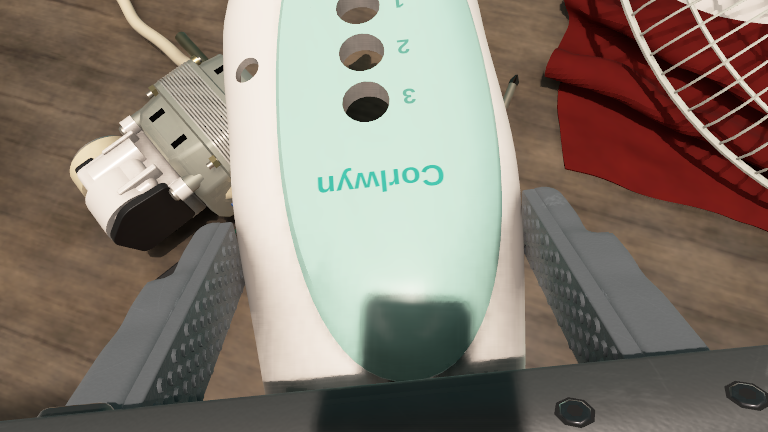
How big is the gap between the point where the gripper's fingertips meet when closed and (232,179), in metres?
0.047

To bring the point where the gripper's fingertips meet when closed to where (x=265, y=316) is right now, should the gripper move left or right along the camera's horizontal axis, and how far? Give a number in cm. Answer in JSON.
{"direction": "left", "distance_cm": 3.0}

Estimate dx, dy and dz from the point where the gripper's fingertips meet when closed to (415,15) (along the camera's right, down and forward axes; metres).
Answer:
(0.010, -0.065, 0.000)

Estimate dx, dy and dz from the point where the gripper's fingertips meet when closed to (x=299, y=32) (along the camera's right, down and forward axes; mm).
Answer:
(-24, -60, 2)

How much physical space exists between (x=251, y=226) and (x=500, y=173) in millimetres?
70

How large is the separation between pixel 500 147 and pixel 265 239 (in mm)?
70

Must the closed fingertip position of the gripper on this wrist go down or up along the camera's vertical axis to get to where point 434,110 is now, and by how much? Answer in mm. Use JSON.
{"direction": "up", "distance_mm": 34}

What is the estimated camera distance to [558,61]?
359 millimetres

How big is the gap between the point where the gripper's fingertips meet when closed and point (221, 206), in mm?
186

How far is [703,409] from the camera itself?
2.61 inches

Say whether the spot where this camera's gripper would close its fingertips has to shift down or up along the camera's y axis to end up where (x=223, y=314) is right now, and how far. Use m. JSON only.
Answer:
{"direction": "down", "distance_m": 0.019}

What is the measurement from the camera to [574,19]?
1.295 feet

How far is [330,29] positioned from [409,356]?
96mm

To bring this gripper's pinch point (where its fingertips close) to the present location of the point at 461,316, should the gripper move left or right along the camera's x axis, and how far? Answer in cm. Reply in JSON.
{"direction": "right", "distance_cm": 2.0}

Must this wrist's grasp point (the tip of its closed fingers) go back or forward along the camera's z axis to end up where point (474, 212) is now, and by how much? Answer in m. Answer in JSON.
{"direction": "back", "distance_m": 0.021}

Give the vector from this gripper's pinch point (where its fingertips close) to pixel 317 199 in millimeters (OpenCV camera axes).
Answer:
(-16, -10, -19)

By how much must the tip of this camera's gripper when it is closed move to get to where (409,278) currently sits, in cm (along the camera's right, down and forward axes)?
(0.7, 1.0, -2.8)

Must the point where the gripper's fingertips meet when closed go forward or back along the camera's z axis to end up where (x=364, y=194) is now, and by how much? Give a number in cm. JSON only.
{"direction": "back", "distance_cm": 2.0}

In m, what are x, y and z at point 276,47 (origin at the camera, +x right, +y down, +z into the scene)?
(-0.033, -0.051, 0.170)

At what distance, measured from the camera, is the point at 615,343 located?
0.098 meters
